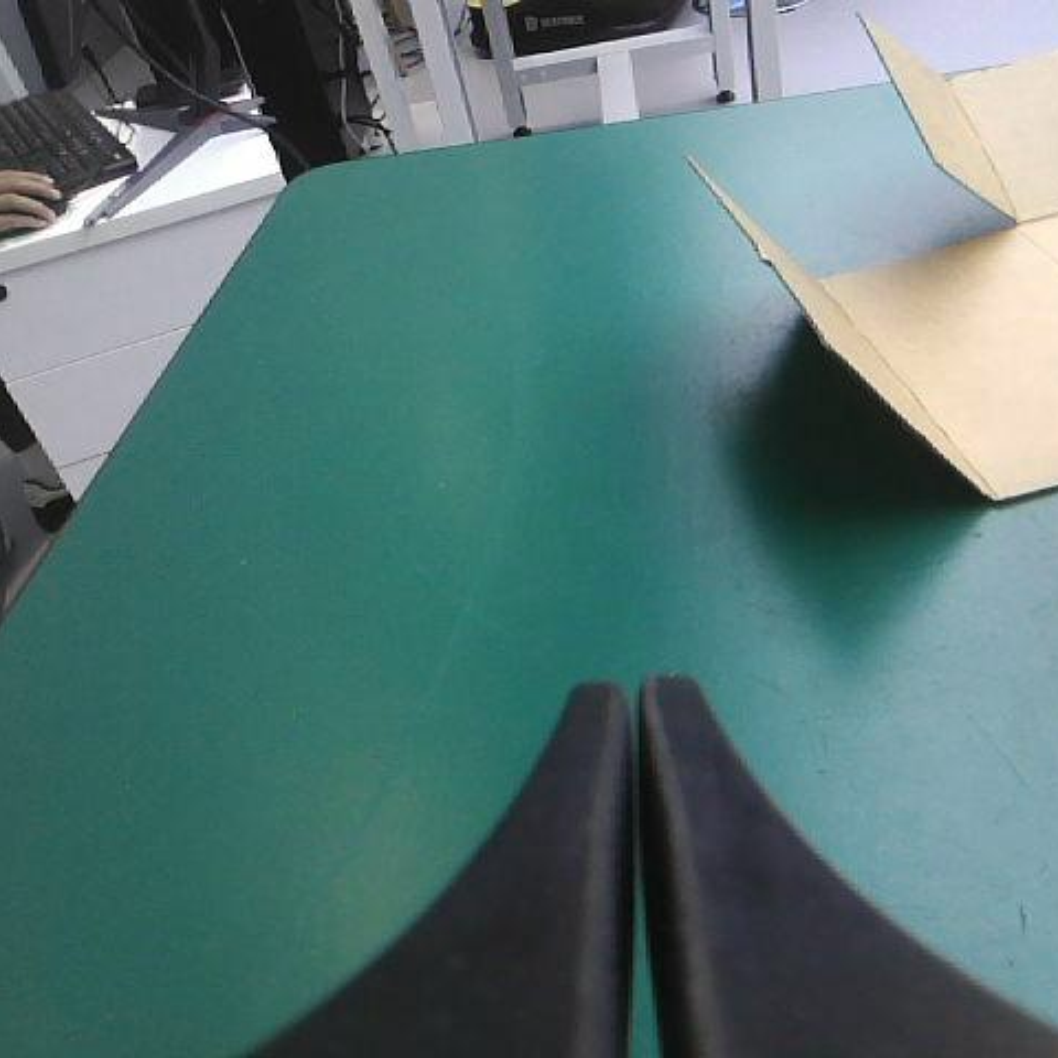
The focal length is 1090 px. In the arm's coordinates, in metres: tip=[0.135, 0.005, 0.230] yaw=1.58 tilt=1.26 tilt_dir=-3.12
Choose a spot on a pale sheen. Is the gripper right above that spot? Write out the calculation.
Pale sheen: pixel (499, 397)
Where the gripper would land: below the picture
Gap right in the picture ≈ -0.060 m
Gap up in the picture ≈ 0.325 m
Picture right, in the arm's axes = (cos(yaw), sin(yaw)) = (cos(1.58), sin(1.58)) = (-0.009, 1.000)
Picture up, in the arm's axes = (-sin(yaw), cos(yaw)) = (-1.000, -0.009)
Move = gap right · picture right + gap up · picture up = -0.060 · (-0.009, 1.000) + 0.325 · (-1.000, -0.009) = (-0.324, -0.063) m
Target = tip + move = (0.135, 0.005) + (-0.324, -0.063) = (-0.189, -0.058) m
Distance to move = √((-0.324)² + (-0.063)²) = 0.330 m
Lined up (within 0.02 m)? 0.330 ≥ 0.02, so no
